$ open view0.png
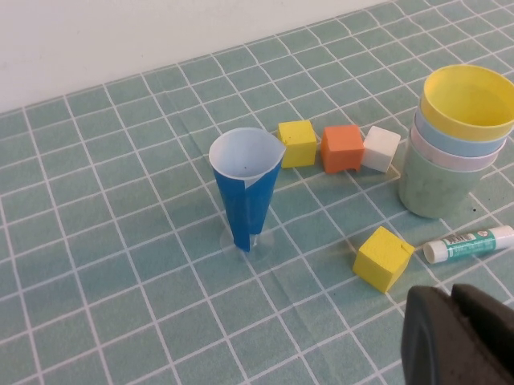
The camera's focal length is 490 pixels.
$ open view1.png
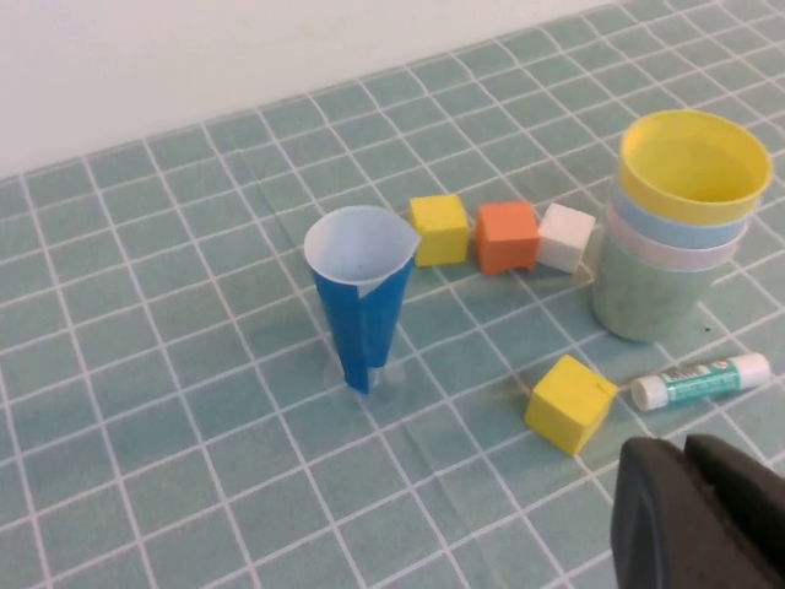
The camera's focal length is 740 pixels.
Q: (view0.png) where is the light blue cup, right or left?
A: right
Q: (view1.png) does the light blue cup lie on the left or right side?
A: right
